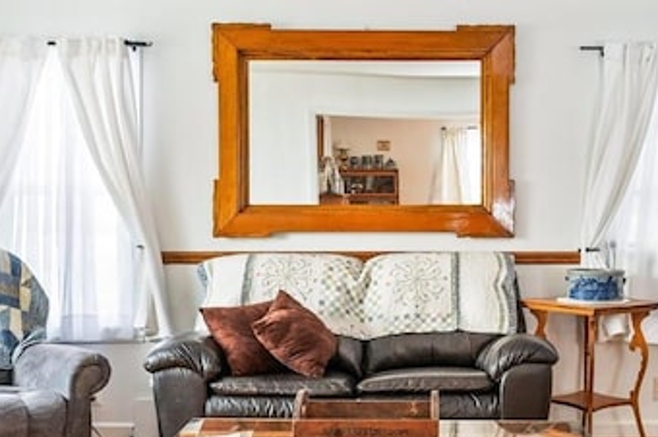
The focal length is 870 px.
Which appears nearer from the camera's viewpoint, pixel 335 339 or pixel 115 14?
pixel 335 339

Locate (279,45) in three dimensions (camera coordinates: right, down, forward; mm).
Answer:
(-250, -905, 4655)

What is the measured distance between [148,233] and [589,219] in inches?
90.0

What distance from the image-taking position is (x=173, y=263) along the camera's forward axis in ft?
15.5

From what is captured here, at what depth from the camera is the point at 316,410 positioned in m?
2.76

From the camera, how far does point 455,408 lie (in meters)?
3.58

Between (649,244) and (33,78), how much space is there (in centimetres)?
331

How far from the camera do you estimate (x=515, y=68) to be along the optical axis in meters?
4.59

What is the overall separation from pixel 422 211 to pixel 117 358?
1.78 meters

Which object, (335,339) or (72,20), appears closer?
(335,339)

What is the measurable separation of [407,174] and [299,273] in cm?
80

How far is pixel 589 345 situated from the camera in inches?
160

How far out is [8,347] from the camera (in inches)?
156

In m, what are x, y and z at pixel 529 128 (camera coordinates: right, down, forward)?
(1.07, -0.48, 4.59)

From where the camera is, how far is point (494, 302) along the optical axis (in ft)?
13.7

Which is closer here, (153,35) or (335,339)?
(335,339)

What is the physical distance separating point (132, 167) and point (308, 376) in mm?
1573

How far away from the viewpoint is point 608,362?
177 inches

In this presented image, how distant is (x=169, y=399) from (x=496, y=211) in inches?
75.9

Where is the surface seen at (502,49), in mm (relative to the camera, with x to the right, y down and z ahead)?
(919, -896, 4573)

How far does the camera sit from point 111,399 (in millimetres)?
4701
